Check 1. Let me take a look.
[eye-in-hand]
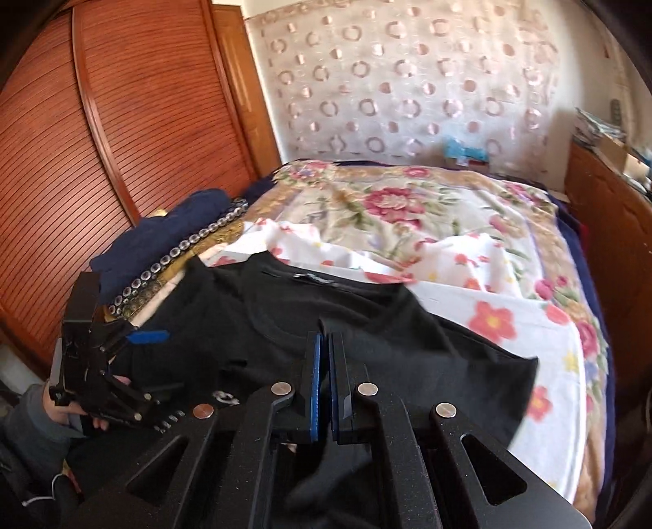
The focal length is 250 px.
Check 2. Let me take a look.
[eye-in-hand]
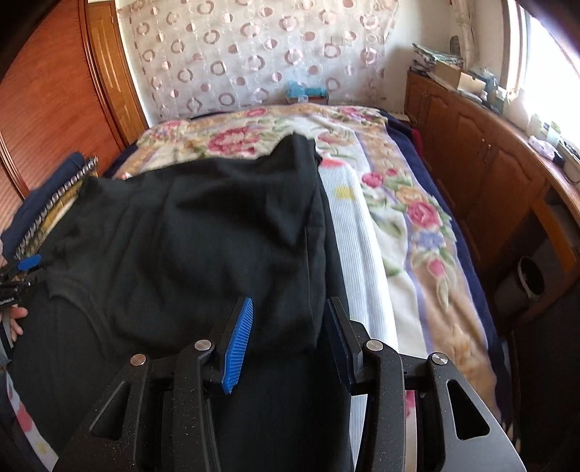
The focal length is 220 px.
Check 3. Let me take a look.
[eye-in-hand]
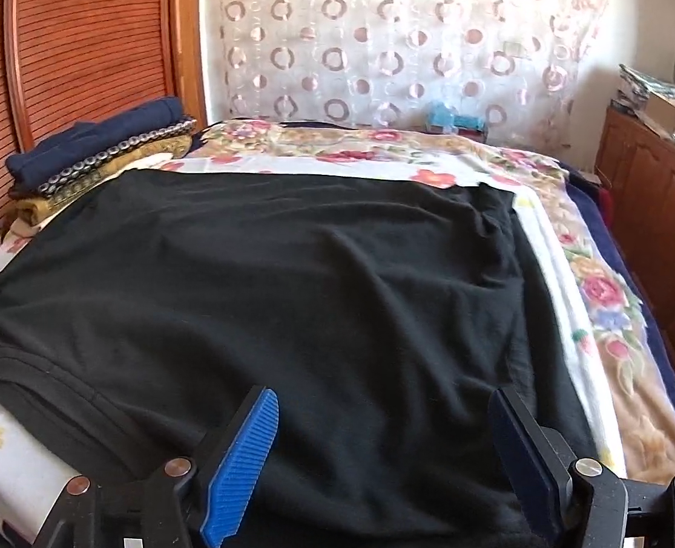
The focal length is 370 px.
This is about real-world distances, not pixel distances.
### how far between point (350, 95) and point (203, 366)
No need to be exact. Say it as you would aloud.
two hundred seven centimetres

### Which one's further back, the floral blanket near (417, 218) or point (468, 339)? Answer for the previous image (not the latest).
the floral blanket near (417, 218)

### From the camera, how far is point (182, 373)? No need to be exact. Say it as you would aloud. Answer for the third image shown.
nineteen centimetres

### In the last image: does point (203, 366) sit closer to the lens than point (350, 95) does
yep

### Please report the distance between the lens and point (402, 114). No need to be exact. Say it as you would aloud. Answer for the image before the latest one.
one hundred fifty-two centimetres

